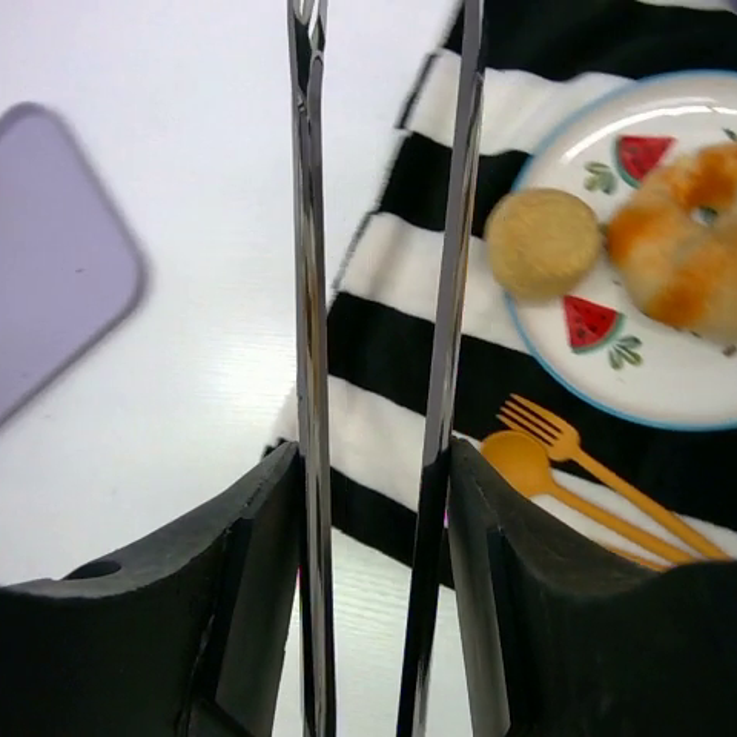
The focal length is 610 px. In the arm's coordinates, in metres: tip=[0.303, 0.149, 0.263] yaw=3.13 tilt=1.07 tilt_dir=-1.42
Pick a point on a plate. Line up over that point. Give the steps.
Plate: pixel (671, 384)
Spot straight below the gripper: (498, 465)
Gap right in the picture ≈ 0.100 m
Gap up in the picture ≈ 0.043 m
Picture right, in the arm's axes = (cos(yaw), sin(yaw)) = (cos(3.13), sin(3.13)) = (-1.000, 0.012)
Picture up, in the arm's axes = (-sin(yaw), cos(yaw)) = (-0.012, -1.000)
Move = gap right × picture right + gap up × picture up = 0.100 × (-1.000, 0.012) + 0.043 × (-0.012, -1.000) = (-0.101, -0.042) m
New position = tip + move = (0.303, 0.149) + (-0.101, -0.042) = (0.202, 0.107) m
Length of the move = √((-0.101)² + (-0.042)²) = 0.109 m
Lined up before moving (within 0.02 m)? 0.109 ≥ 0.02, so no
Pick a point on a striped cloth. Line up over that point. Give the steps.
Striped cloth: pixel (518, 384)
Spot straight below the gripper: (498, 465)
Gap right in the picture ≈ 0.014 m
Gap up in the picture ≈ 0.047 m
Picture right, in the arm's axes = (cos(yaw), sin(yaw)) = (cos(3.13), sin(3.13)) = (-1.000, 0.012)
Picture up, in the arm's axes = (-sin(yaw), cos(yaw)) = (-0.012, -1.000)
Move = gap right × picture right + gap up × picture up = 0.014 × (-1.000, 0.012) + 0.047 × (-0.012, -1.000) = (-0.015, -0.047) m
New position = tip + move = (0.303, 0.149) + (-0.015, -0.047) = (0.288, 0.102) m
Length of the move = √((-0.015)² + (-0.047)²) = 0.049 m
Lined up before moving (within 0.02 m)? 0.049 ≥ 0.02, so no
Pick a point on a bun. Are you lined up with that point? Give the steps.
Bun: pixel (544, 241)
Spot straight below the gripper: (498, 465)
Gap right in the picture ≈ 0.036 m
Gap up in the picture ≈ 0.121 m
Picture right, in the arm's axes = (cos(yaw), sin(yaw)) = (cos(3.13), sin(3.13)) = (-1.000, 0.012)
Picture up, in the arm's axes = (-sin(yaw), cos(yaw)) = (-0.012, -1.000)
Move = gap right × picture right + gap up × picture up = 0.036 × (-1.000, 0.012) + 0.121 × (-0.012, -1.000) = (-0.037, -0.121) m
New position = tip + move = (0.303, 0.149) + (-0.037, -0.121) = (0.266, 0.028) m
Length of the move = √((-0.037)² + (-0.121)²) = 0.127 m
Lined up (within 0.02 m)? 0.127 ≥ 0.02, so no
